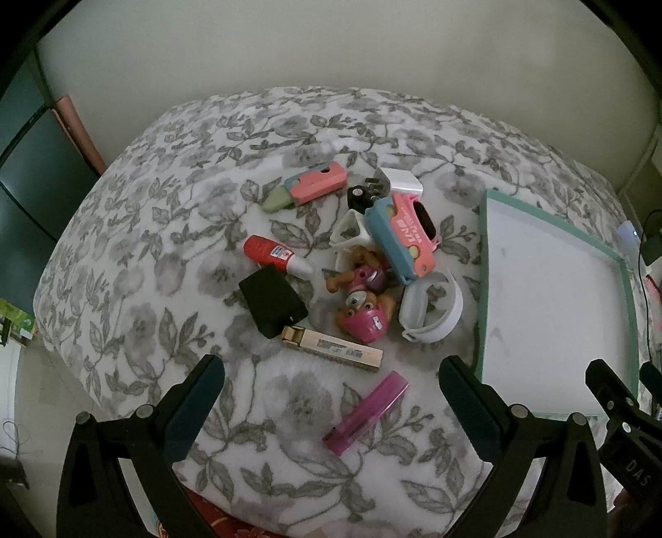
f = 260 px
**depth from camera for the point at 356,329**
0.184 metres.

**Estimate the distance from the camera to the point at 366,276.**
0.203 metres.

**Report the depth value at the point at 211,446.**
0.173 metres.

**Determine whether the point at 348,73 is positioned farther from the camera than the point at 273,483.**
Yes.

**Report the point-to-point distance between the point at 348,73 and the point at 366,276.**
0.512 metres.

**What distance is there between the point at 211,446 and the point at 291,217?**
0.248 metres.

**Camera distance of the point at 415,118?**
0.355 metres.

